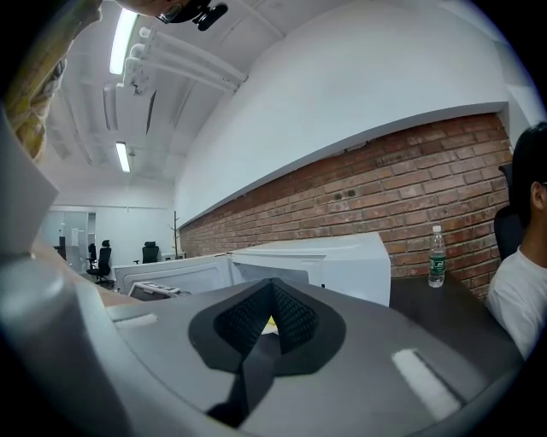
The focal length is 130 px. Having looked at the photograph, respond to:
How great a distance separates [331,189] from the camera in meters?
0.658

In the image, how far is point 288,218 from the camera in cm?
85.1

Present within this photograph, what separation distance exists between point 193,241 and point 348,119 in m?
2.975

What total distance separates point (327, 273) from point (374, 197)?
54.8 cm

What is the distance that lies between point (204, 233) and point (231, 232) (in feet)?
2.829

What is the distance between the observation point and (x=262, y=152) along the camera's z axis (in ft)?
2.704

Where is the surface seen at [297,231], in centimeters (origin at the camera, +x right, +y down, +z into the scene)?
(15.2, 9.7, 80.1)

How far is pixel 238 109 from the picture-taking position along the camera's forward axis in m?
1.080

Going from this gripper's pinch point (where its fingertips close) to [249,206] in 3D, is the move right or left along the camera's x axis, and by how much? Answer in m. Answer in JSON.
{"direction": "left", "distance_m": 0.203}

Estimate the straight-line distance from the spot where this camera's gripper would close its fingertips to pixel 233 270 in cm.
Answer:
35.7

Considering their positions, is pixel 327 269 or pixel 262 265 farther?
pixel 262 265

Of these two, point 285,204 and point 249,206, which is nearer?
point 285,204

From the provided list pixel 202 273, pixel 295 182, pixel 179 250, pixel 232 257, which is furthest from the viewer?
pixel 179 250

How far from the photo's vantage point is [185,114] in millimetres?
1596

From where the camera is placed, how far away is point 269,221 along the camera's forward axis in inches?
38.00

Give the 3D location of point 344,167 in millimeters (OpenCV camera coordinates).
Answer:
(369, -256, 605)

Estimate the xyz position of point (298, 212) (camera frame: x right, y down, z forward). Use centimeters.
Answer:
(15.6, -2.2, 79.9)

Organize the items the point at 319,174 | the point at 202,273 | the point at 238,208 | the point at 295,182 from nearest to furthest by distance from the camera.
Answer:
the point at 202,273 < the point at 319,174 < the point at 295,182 < the point at 238,208

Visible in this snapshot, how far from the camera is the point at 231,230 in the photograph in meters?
1.349

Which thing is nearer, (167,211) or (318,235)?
(318,235)

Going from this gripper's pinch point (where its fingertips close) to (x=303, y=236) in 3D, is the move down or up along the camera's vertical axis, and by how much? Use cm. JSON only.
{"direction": "down", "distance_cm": 7.2}

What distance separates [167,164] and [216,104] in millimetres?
2431

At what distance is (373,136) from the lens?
0.450 m

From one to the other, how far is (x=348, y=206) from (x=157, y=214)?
482.1cm

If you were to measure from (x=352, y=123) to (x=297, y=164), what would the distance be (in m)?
0.348

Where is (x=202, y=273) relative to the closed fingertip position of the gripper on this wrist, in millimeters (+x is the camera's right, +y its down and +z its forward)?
(-214, 124, 243)

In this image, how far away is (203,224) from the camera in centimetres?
194.0
